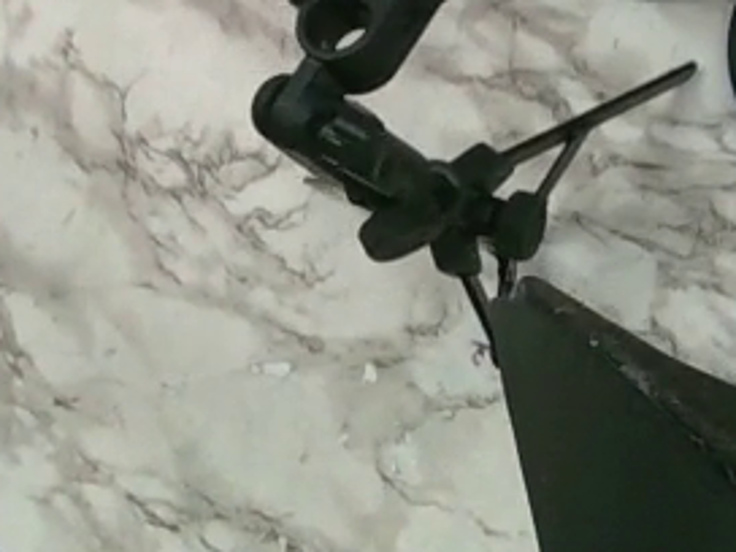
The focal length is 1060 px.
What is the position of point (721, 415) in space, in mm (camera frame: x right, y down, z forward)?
(30, 12, 97)

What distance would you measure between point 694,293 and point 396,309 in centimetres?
11.2

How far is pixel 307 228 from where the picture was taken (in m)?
0.454

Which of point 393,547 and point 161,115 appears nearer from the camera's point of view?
point 393,547

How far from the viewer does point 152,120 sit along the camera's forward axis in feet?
1.619

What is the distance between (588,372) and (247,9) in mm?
399

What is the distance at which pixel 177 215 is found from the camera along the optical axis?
1.577 ft

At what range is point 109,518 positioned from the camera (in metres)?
0.473

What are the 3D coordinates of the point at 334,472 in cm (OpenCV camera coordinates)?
(-1.5, 7.7, 43.5)

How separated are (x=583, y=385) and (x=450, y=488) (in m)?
0.308

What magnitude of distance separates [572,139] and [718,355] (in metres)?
0.091

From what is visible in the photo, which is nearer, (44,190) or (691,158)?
(691,158)

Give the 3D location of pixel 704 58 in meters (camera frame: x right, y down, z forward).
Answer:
(0.123, -0.081, 0.400)

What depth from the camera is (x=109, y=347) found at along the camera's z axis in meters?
0.486

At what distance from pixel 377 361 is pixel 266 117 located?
20.7cm

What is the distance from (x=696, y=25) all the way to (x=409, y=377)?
0.564 feet

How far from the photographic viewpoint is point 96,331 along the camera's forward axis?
0.490 m

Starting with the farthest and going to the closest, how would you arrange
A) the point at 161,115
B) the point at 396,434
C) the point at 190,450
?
1. the point at 161,115
2. the point at 190,450
3. the point at 396,434

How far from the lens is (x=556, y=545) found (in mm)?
128

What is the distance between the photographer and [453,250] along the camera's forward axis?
13.41 inches

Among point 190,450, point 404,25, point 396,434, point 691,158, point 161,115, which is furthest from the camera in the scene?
point 161,115

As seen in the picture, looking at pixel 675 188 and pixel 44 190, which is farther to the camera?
pixel 44 190

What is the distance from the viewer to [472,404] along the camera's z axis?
41.7 centimetres
